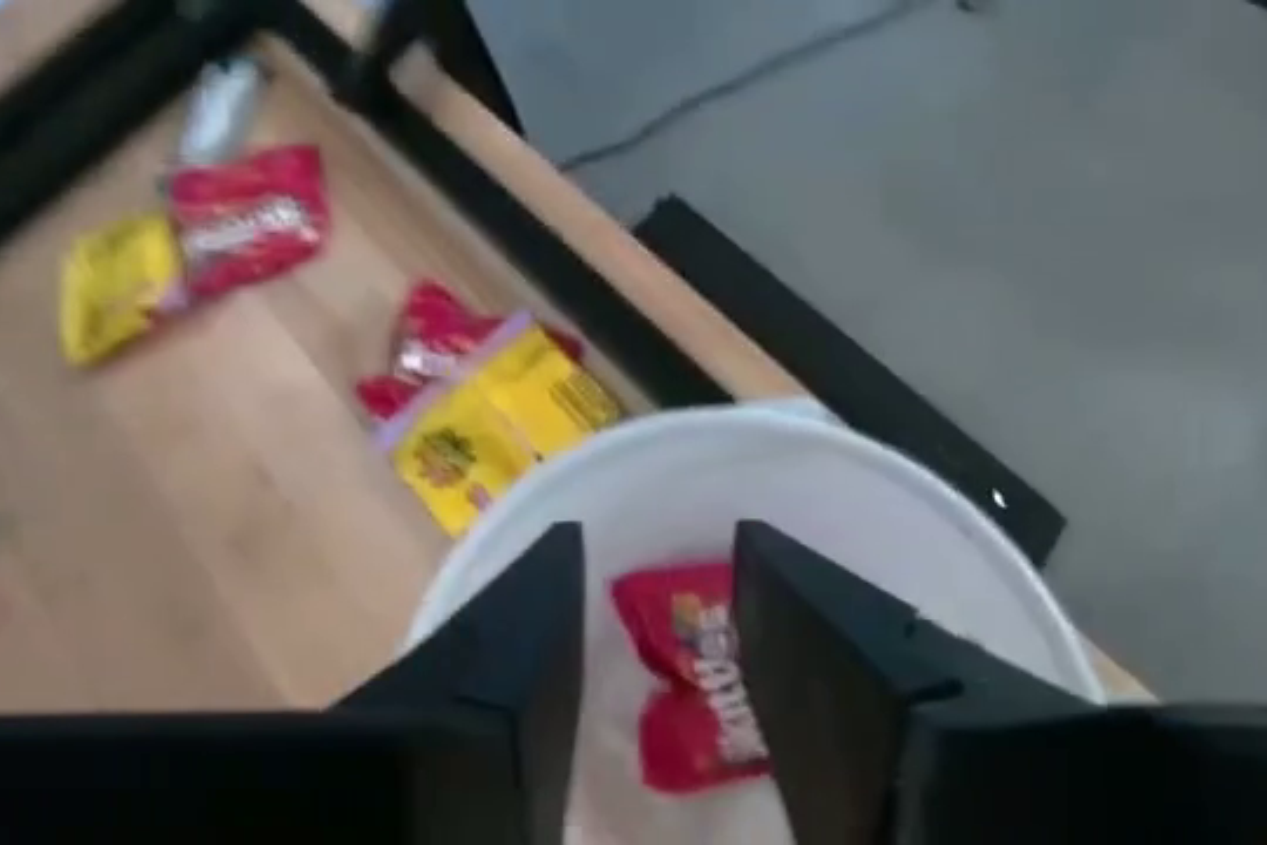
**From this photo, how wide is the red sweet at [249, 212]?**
7.3 cm

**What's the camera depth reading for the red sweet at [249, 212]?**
36.0 cm

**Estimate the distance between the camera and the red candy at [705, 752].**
23.3 cm

